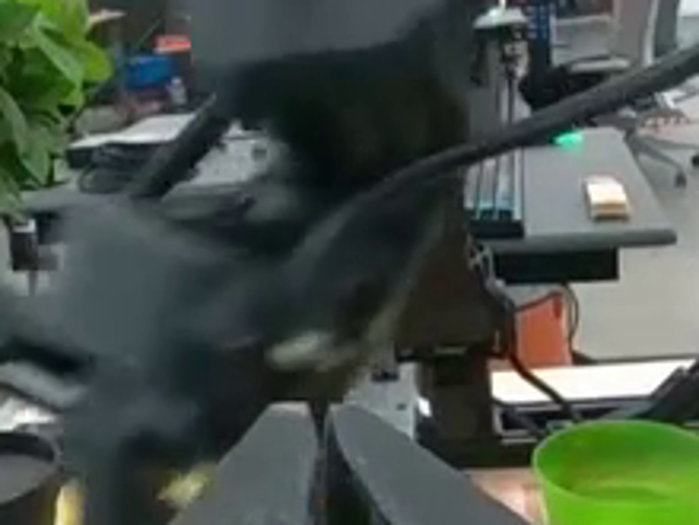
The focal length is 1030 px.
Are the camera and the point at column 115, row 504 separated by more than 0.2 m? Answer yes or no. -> Yes
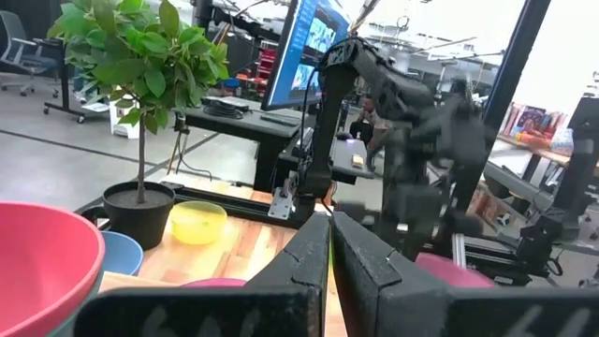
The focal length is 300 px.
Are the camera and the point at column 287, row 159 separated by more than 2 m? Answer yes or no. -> No
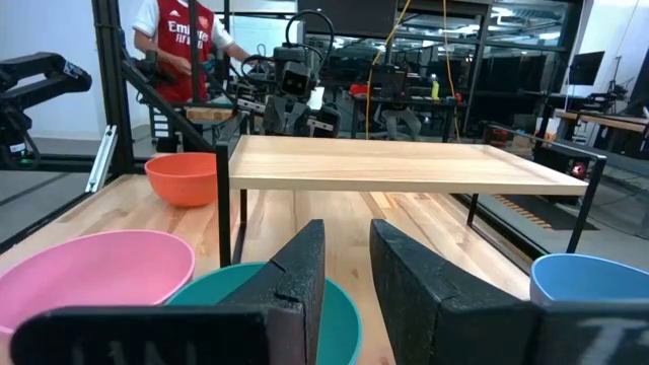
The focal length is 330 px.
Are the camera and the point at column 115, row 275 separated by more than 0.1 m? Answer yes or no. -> Yes
